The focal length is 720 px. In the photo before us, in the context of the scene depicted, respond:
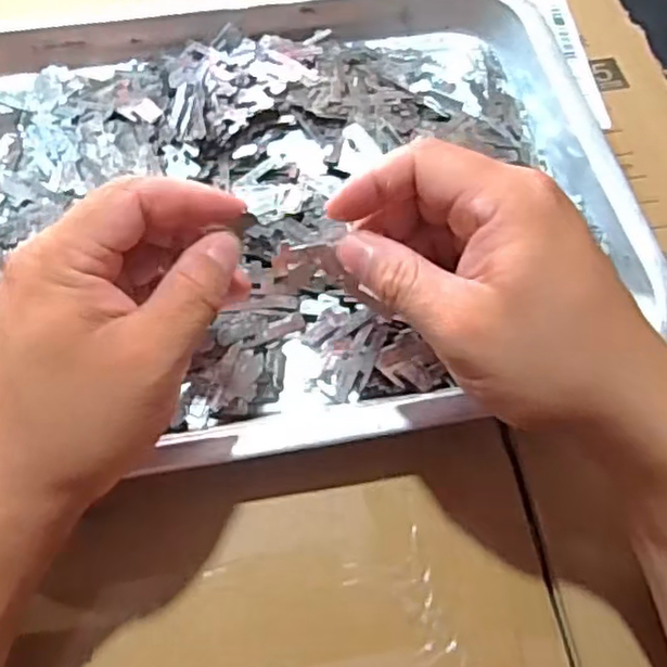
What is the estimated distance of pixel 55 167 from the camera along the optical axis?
1.211 feet

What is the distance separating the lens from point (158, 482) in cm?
31.8

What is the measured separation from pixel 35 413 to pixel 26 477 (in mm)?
21

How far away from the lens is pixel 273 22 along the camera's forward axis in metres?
0.414

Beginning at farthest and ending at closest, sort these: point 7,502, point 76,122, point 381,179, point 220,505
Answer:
point 76,122 > point 220,505 > point 381,179 > point 7,502

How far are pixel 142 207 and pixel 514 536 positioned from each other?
0.214 meters

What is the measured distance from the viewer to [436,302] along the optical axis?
0.258m

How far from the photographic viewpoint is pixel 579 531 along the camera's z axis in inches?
13.23

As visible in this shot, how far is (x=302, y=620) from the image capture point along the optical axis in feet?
1.039

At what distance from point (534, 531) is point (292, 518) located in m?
0.106

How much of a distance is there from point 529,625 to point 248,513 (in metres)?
0.124

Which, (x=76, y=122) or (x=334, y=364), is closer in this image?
(x=334, y=364)

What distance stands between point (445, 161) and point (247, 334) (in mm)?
131

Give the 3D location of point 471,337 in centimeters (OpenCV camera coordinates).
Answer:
(4.6, 0.0, 25.0)

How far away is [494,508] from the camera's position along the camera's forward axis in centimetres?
33.8

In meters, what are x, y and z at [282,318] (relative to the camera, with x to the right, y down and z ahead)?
(-0.025, -0.008, 0.351)

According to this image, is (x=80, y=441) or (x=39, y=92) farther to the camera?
(x=39, y=92)

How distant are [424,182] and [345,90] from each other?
0.494ft

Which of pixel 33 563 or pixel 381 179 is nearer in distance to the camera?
pixel 33 563

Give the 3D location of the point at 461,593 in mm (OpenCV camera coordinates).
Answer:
(52, 106, 325)

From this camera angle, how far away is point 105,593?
1.057 feet

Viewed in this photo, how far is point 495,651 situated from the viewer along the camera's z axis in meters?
0.320

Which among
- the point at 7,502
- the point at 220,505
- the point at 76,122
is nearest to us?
the point at 7,502
